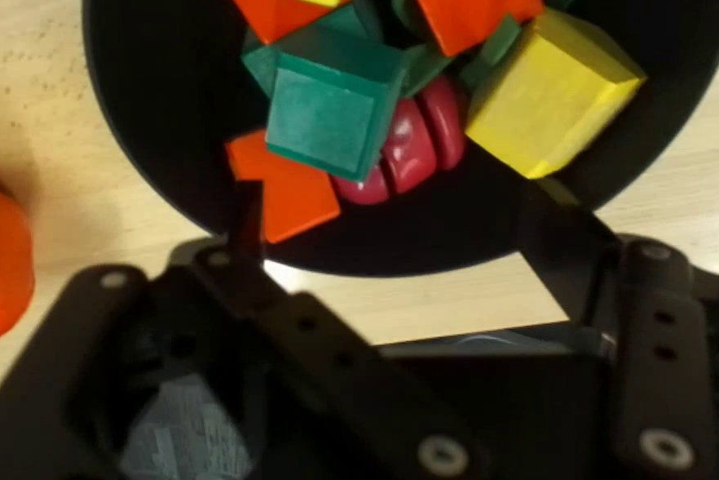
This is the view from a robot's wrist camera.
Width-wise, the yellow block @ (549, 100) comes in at 4.8cm.
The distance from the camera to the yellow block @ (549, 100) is 17.0cm.
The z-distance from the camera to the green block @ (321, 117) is 16.6cm.
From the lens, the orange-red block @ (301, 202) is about 19.7cm away.
